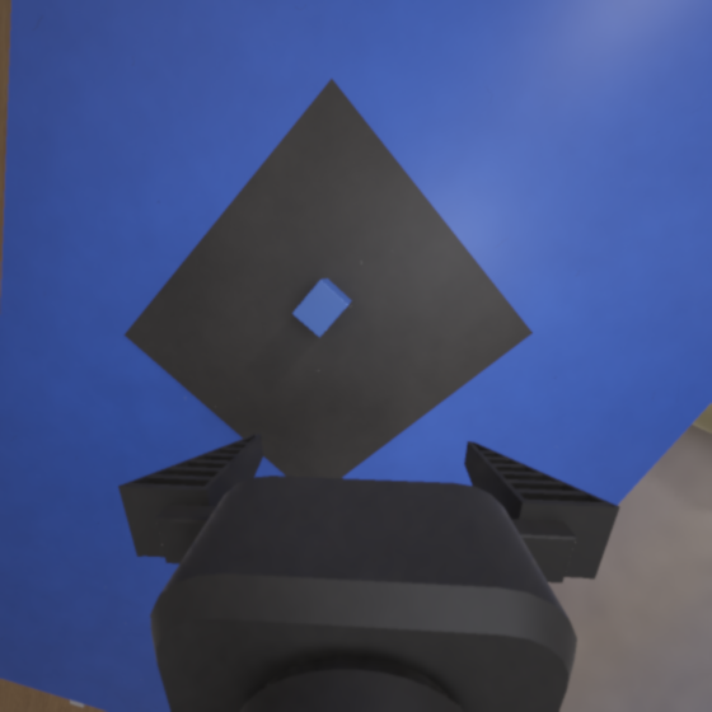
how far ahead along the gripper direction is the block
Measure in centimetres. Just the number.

11

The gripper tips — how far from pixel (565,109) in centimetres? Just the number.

28

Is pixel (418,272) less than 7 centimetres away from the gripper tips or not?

nope

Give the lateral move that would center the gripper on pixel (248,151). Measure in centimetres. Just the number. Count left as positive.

9

